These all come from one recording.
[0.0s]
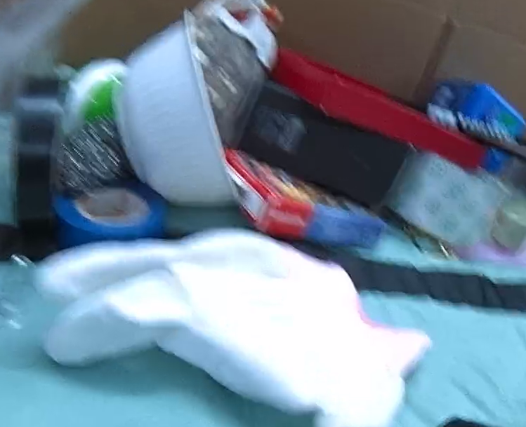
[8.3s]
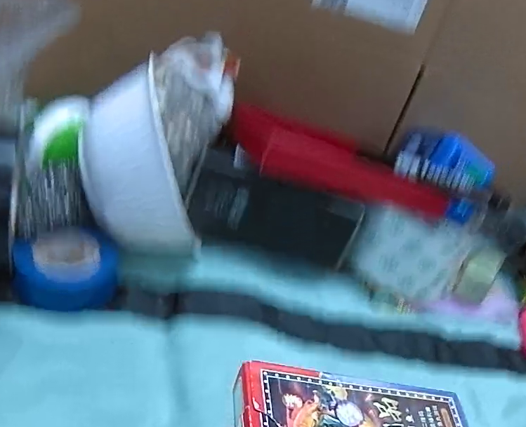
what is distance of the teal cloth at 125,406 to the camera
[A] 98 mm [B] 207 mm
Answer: B
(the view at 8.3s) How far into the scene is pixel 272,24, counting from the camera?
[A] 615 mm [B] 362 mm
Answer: B
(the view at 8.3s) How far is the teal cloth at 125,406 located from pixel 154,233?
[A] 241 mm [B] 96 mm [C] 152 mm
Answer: B
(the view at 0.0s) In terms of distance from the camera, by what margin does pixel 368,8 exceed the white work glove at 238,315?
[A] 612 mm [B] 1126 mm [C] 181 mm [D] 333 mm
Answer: C
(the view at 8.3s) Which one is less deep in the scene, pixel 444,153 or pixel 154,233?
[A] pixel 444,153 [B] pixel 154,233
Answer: B
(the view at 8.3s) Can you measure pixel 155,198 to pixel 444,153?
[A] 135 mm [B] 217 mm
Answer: B
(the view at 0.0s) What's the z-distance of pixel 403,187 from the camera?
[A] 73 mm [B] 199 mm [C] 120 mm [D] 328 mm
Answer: D
